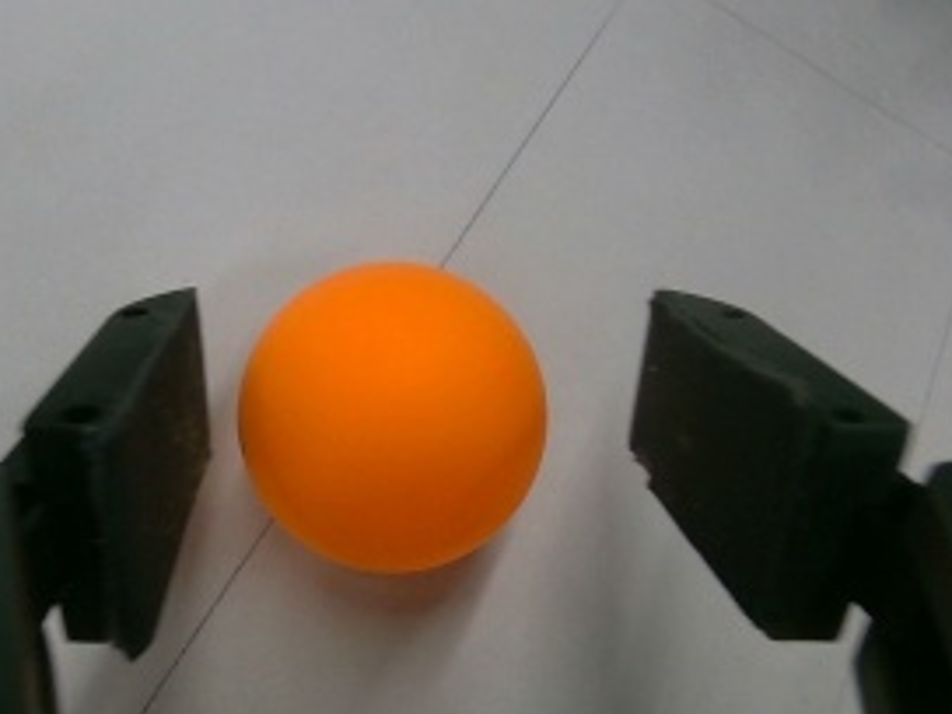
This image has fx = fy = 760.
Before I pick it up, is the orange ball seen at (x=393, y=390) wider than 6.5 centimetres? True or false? False
